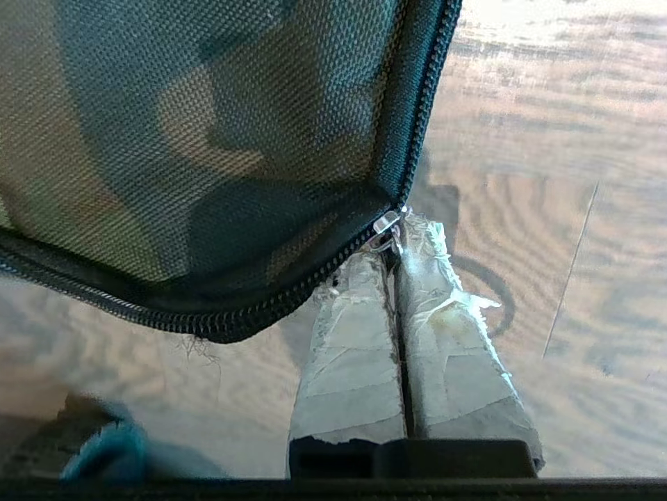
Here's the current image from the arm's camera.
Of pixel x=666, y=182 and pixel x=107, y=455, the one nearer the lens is pixel x=666, y=182.
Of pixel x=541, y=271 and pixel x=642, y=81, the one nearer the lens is pixel x=642, y=81.
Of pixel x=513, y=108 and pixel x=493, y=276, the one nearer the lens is pixel x=513, y=108.
